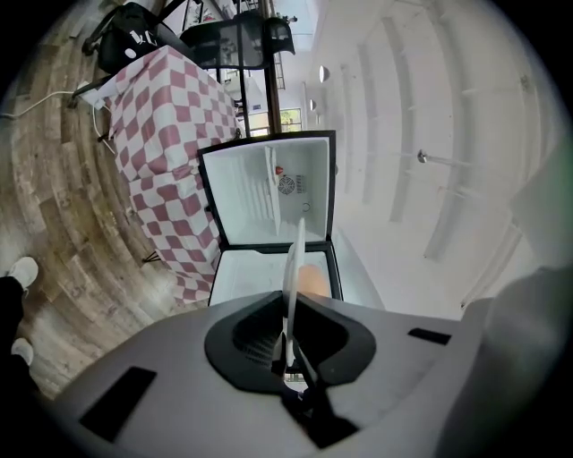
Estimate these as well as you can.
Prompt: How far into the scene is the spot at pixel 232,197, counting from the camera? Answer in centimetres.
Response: The spot at pixel 232,197 sits about 59.3 cm away.

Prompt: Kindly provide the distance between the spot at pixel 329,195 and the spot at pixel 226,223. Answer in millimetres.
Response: 415 mm

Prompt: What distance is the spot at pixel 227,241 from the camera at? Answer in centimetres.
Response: I'd say 55.5 cm.

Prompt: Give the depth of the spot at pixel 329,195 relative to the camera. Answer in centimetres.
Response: Its depth is about 43.9 cm.

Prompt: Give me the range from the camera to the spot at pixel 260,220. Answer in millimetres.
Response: Approximately 704 mm.

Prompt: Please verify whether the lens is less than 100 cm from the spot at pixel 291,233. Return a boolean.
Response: True

